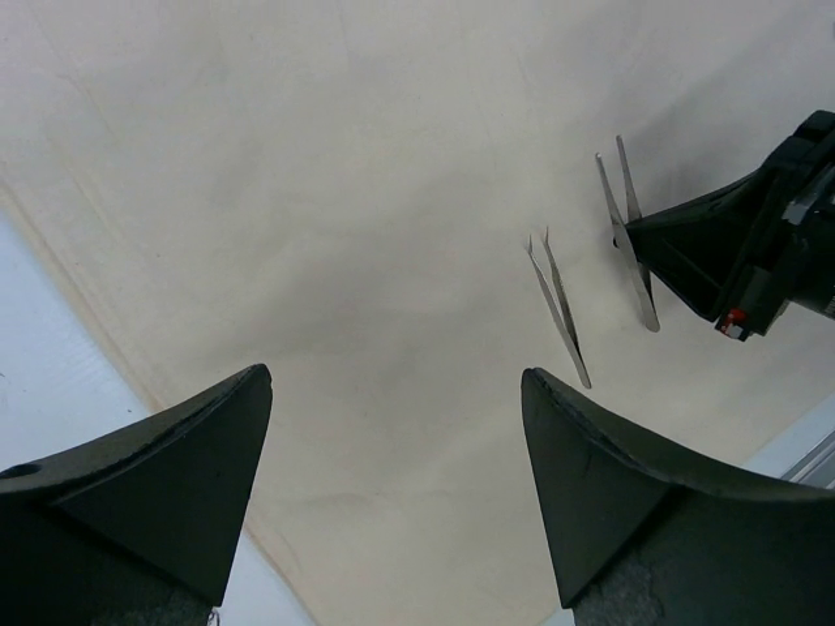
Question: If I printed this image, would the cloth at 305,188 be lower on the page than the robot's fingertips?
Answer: No

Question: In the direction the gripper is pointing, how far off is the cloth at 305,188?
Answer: 174 mm

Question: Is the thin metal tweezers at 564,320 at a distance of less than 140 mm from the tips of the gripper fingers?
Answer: No

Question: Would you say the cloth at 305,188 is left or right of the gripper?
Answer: Left

